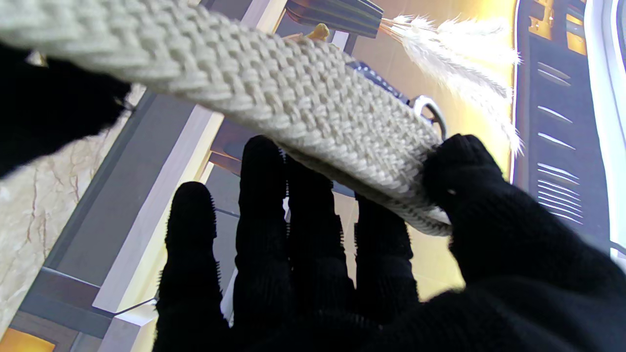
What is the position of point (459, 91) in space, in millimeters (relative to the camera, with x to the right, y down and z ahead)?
(287, -165, 519)

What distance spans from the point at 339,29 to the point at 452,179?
1.746 ft

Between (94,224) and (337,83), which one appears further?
(94,224)

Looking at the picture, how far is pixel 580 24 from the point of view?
0.639m

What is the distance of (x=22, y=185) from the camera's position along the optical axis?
278mm

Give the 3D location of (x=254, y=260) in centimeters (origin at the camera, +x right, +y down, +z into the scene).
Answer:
(-1.9, 2.8, 8.9)

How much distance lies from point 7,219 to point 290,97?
1.261ft

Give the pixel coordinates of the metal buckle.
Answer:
(430,109)

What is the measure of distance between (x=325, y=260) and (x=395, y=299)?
0.028 meters

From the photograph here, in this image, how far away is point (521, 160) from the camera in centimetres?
48.5

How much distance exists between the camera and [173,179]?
1.312ft

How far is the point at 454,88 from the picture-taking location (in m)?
0.519

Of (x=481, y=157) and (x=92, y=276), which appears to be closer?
(x=481, y=157)

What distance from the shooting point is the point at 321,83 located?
6.9 cm

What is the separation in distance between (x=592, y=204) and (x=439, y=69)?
36.9cm

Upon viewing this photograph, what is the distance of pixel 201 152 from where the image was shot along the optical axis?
0.416 metres

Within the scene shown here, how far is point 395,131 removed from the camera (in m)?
0.082

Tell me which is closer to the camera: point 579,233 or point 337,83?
point 337,83
